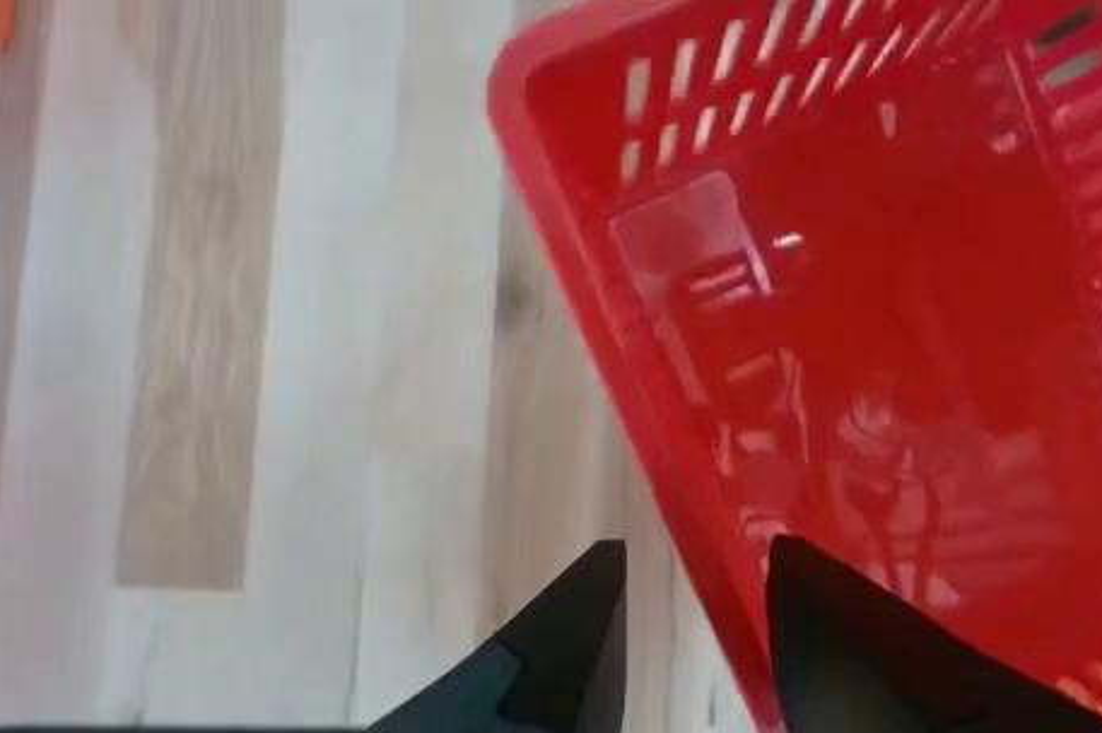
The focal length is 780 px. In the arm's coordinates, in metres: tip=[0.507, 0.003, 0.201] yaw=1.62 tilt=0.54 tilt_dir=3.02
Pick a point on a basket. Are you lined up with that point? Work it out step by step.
Basket: pixel (927, 362)
Spot straight below the gripper: (600, 572)
Gap right in the image ≈ 0.066 m
Gap up in the image ≈ 0.048 m
Image right, in the arm's axes = (cos(yaw), sin(yaw)) = (cos(1.62), sin(1.62)) = (-0.049, 0.999)
Image up, in the arm's axes = (-sin(yaw), cos(yaw)) = (-0.999, -0.049)
Move = gap right × image right + gap up × image up = 0.066 × (-0.049, 0.999) + 0.048 × (-0.999, -0.049) = (-0.051, 0.064) m
Target = tip + move = (0.507, 0.003) + (-0.051, 0.064) = (0.456, 0.067) m
Distance to move = √((-0.051)² + 0.064²) = 0.082 m
Lined up (within 0.02 m)? 0.082 ≥ 0.02, so no
